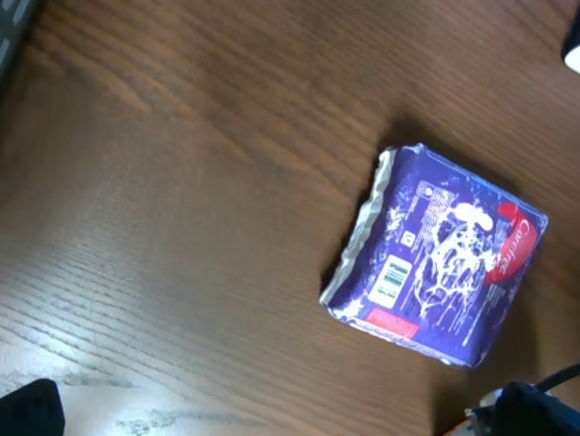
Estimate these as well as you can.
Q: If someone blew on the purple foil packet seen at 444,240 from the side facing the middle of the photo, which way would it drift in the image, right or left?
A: right
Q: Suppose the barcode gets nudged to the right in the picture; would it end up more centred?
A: no
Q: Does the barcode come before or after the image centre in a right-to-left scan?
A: before
